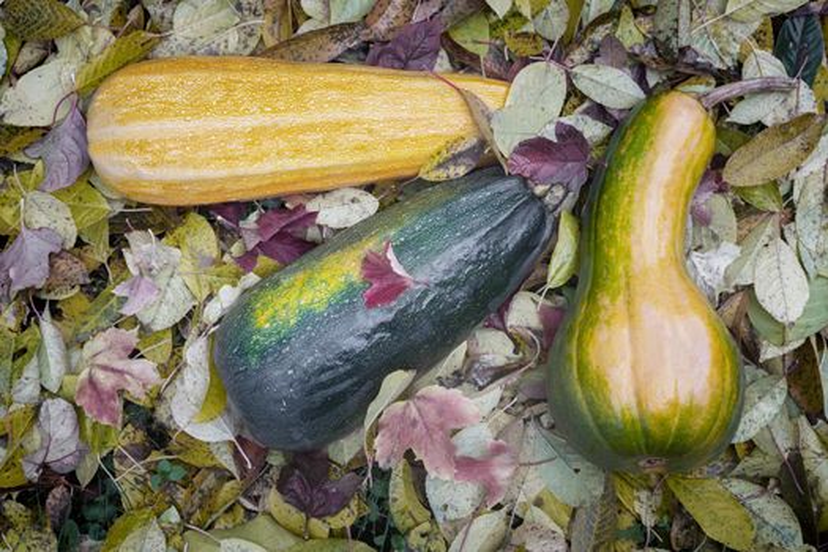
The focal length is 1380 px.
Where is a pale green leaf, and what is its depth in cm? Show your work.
Position in the image: (775, 152)
Opposite edges: (724, 179), (824, 122)
Apparent size = √((824 − 724)² + (179 − 122)²) = 115 px
Actual size ≈ 8.6 cm
Distance = focal length × actual size ÷ apparent size = 1380 × 8.6 ÷ 115 = 103.2 cm
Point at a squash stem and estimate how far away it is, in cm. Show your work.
Position in the image: (745, 89)
Opposite edges: (699, 98), (795, 79)
Apparent size = √((795 − 699)² + (98 − 79)²) = 98 px
Actual size ≈ 7.2 cm
Distance = focal length × actual size ÷ apparent size = 1380 × 7.2 ÷ 98 = 101.4 cm
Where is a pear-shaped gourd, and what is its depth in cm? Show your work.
Position in the image: (645, 309)
Opposite edges: (636, 470), (652, 98)
Apparent size = √((652 − 636)² + (470 − 98)²) = 372 px
Actual size ≈ 26.2 cm
Distance = focal length × actual size ÷ apparent size = 1380 × 26.2 ÷ 372 = 97.2 cm
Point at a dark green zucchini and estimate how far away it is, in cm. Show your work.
Position in the image: (352, 344)
Opposite edges: (235, 404), (538, 199)
Apparent size = √((538 − 235)² + (404 − 199)²) = 366 px
Actual size ≈ 26.9 cm
Distance = focal length × actual size ÷ apparent size = 1380 × 26.9 ÷ 366 = 101.4 cm
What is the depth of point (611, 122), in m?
1.071
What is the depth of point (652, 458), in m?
0.973
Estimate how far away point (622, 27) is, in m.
1.066
